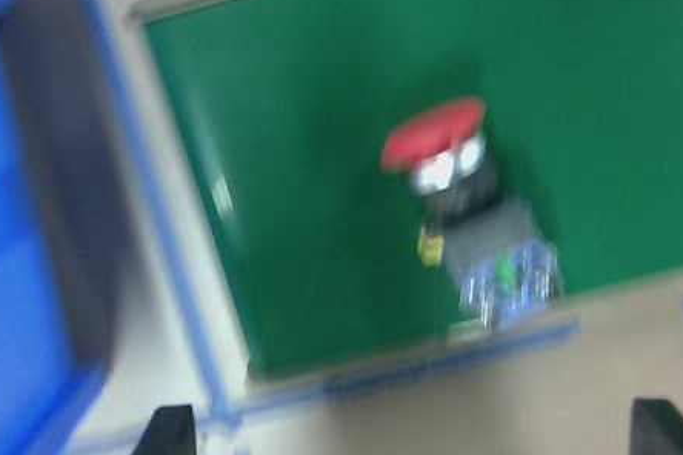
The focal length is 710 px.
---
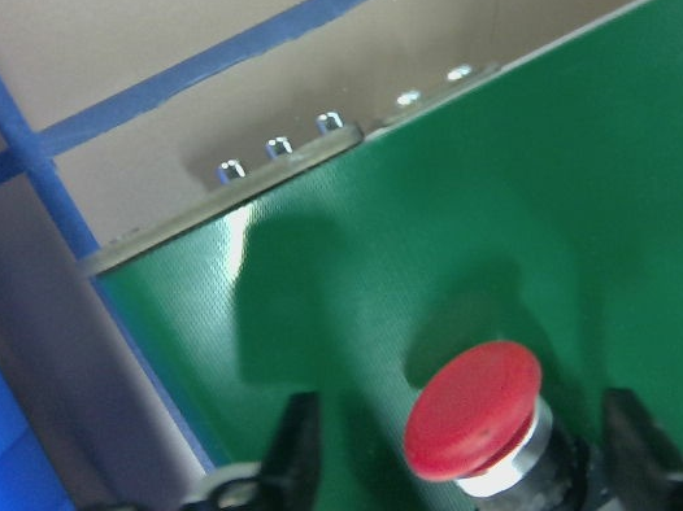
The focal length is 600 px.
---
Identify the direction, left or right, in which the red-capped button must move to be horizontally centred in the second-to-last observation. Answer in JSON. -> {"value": "left"}
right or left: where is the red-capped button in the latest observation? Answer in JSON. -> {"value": "right"}
